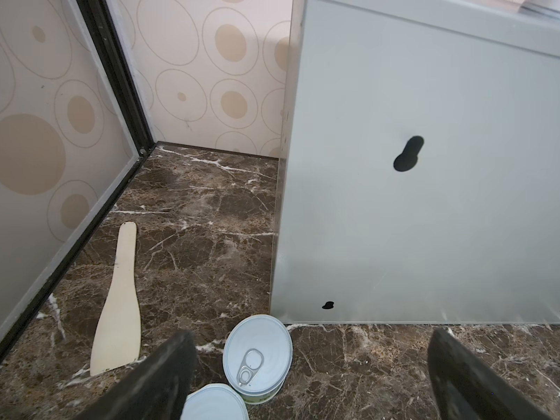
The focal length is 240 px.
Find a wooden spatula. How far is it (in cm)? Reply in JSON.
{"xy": [115, 350], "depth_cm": 28.4}
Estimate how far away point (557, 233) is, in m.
0.21
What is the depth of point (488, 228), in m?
0.20
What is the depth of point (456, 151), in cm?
14.4
